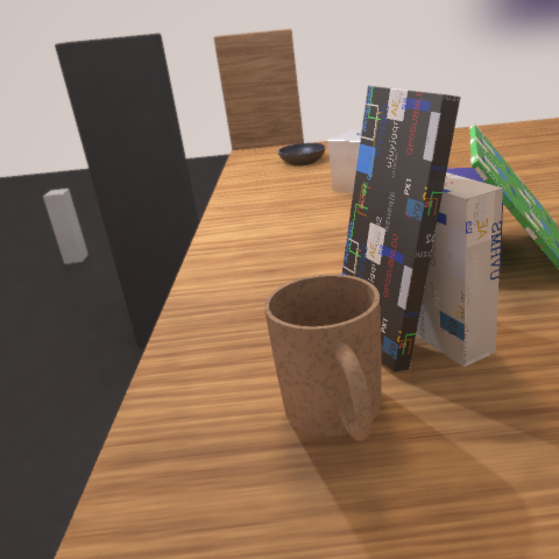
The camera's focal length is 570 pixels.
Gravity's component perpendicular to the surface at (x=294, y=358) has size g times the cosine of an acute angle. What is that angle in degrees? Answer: 88 degrees
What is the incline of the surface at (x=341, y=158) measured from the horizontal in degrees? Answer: 90 degrees
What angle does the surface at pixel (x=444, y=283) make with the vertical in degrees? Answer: 0 degrees
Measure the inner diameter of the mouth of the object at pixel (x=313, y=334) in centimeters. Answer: 6.8 cm
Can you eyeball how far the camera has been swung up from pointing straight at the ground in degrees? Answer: 65 degrees
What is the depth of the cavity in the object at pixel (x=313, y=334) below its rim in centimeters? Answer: 8.0 cm
